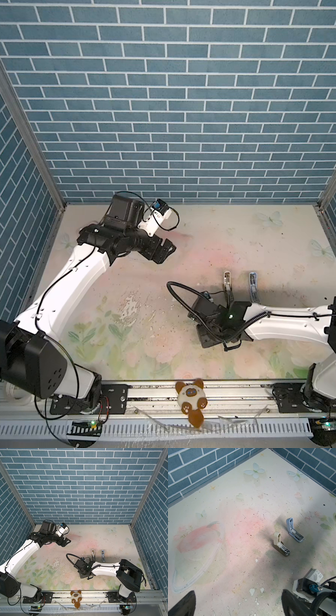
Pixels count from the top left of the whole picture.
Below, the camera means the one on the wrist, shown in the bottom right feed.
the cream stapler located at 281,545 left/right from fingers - right by 17.0 centimetres
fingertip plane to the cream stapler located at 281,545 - 25.3 centimetres
